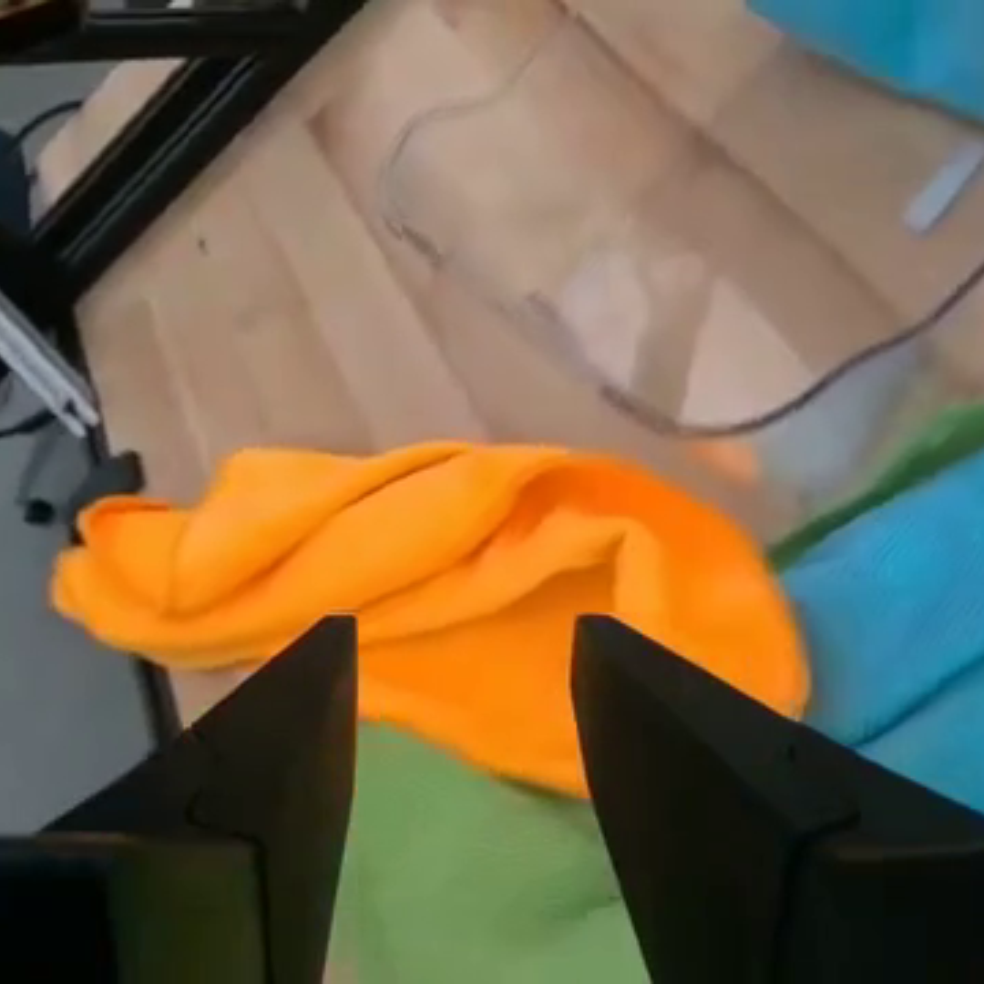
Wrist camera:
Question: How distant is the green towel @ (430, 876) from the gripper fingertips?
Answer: 6.8 in away.

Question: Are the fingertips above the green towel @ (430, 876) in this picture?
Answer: Yes.

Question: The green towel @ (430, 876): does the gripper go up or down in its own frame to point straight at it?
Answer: It's down in the gripper's frame.

